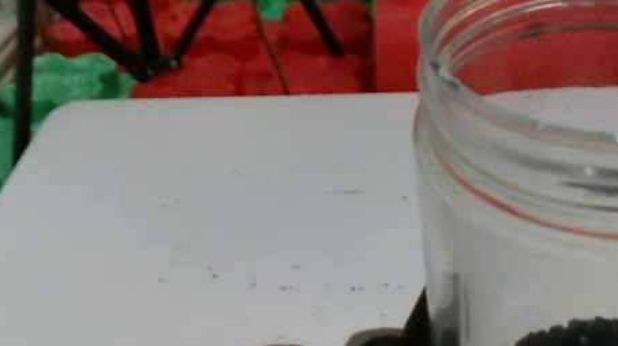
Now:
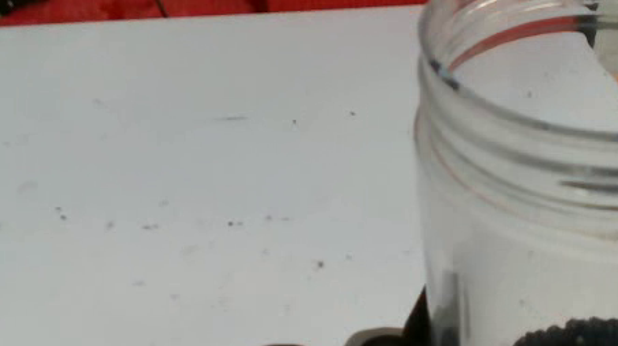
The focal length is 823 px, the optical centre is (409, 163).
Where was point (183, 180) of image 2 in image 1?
[310, 246]
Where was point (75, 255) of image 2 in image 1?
[224, 309]
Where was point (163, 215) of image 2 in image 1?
[295, 278]
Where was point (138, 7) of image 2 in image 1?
[258, 78]
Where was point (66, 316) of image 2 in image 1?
out of view
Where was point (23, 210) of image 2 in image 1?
[180, 267]
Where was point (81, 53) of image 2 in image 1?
[219, 126]
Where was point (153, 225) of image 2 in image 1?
[287, 286]
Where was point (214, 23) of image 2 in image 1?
[331, 101]
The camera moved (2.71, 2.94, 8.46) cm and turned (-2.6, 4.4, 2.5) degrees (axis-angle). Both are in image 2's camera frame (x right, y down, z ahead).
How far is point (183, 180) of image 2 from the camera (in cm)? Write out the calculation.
In image 1: (310, 246)
Lens distortion: small
With the camera's turn undone = (310, 246) rotated by (2.6, -4.4, -2.5) degrees = (249, 215)
Parallax in x = 249 - 183 = 66 px
Pixels from centre = 249 - 409 = -160 px
Depth = (focal length * move right - pixels from centre * move ahead) / parallax = (823 * 2.71 - (-160) * 8.46) / 66 = (2230.33 - (-1353.6)) / 66 = 3583.93 / 66 = 54.3 cm
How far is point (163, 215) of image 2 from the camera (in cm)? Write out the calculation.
In image 1: (295, 278)
Lens distortion: small
With the camera's turn undone = (295, 278) rotated by (2.6, -4.4, -2.5) degrees = (235, 248)
Parallax in x = 235 - 163 = 72 px
Pixels from centre = 235 - 409 = -174 px
Depth = (focal length * move right - pixels from centre * move ahead) / parallax = (823 * 2.71 - (-174) * 8.46) / 72 = (2230.33 - (-1472.04)) / 72 = 3702.37 / 72 = 51.4 cm
